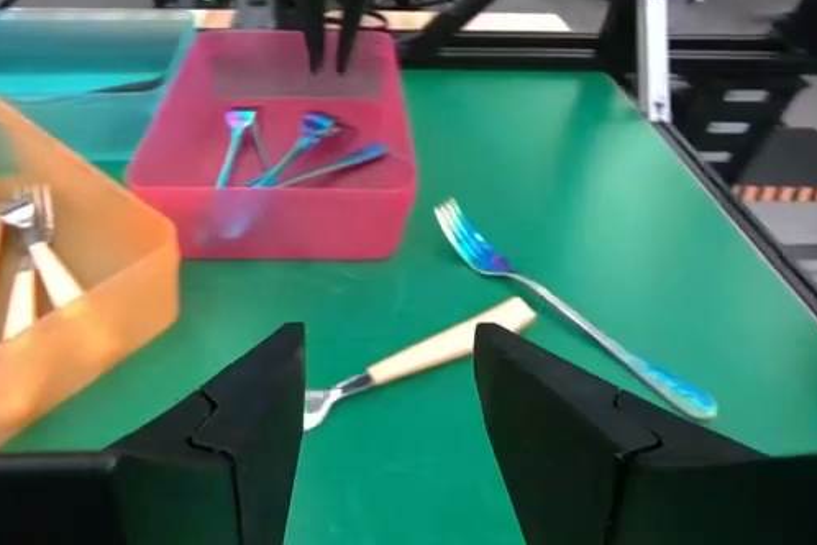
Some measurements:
Input: Given the gripper's current pointing direction, how far ahead of the fingertips is the fork at (476, 251)?
[A] 4.4 cm
[B] 26.1 cm
[C] 7.9 cm
[D] 14.4 cm
Output: B
Input: What direction, left or right, puts the gripper in line with the fork at (476, 251)?
[A] left
[B] right
Output: B
